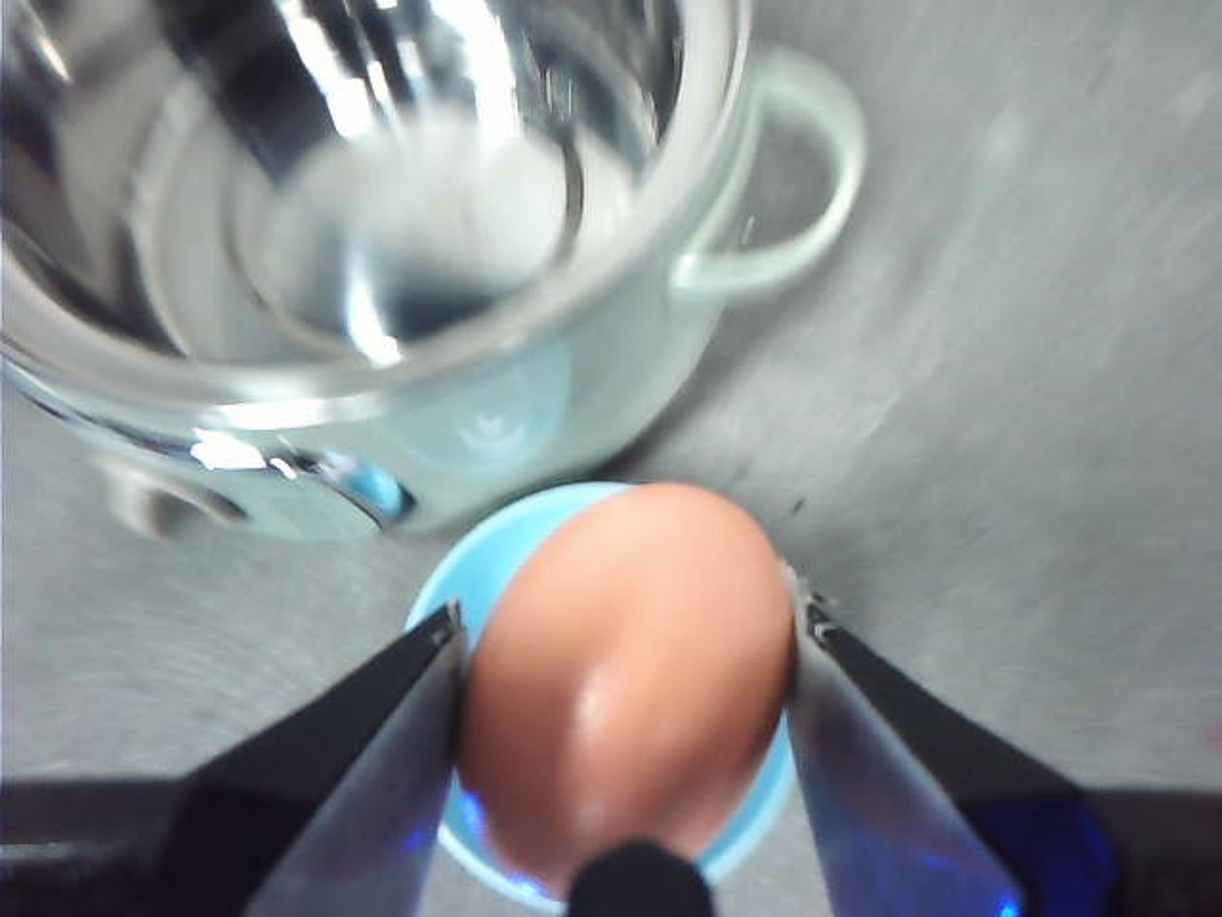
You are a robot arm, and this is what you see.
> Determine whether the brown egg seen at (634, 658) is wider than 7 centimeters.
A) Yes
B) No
B
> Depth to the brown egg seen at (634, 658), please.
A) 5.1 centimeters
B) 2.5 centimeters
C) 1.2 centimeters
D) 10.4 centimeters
D
